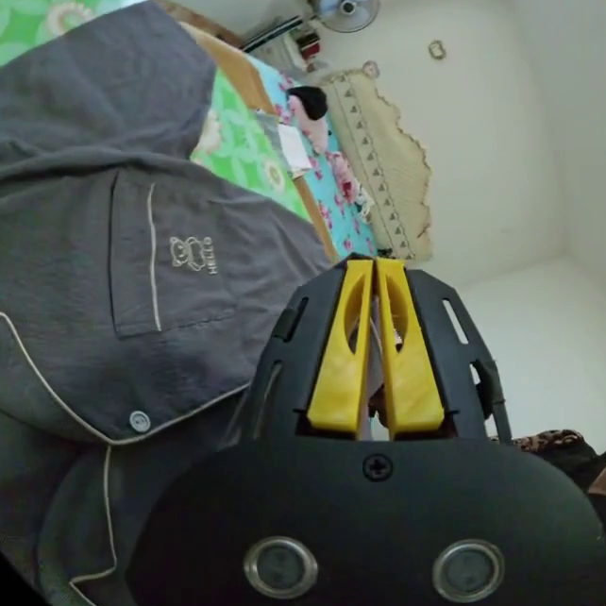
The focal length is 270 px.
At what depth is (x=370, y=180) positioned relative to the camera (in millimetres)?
2727

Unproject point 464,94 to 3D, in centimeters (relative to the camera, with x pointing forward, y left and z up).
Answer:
(197.6, -171.2, 233.2)

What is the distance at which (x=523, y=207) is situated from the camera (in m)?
2.377

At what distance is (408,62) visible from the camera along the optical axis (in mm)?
2005

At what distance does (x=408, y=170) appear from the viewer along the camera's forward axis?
256.8 centimetres

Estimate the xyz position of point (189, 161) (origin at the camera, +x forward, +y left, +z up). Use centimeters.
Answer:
(29.5, 15.2, 16.9)

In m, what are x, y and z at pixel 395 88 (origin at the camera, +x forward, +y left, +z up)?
(2.222, -0.922, 2.412)

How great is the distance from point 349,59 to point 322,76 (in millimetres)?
388

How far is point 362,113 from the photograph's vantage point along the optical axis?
7.748ft

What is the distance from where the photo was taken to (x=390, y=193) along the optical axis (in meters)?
2.757

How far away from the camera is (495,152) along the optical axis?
2.185m

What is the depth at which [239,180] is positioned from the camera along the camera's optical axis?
40.9 cm

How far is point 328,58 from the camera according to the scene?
225.8cm
